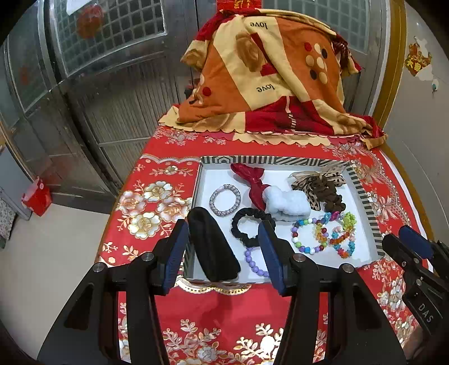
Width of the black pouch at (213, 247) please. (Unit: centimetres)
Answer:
Measured across, the black pouch at (213, 247) comes to 4.5 cm.
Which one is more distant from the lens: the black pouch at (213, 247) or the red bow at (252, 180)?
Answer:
As for the black pouch at (213, 247) and the red bow at (252, 180), the farther away is the red bow.
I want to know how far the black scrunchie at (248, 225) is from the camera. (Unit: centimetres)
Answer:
The scene depth at the black scrunchie at (248, 225) is 27.6 cm.
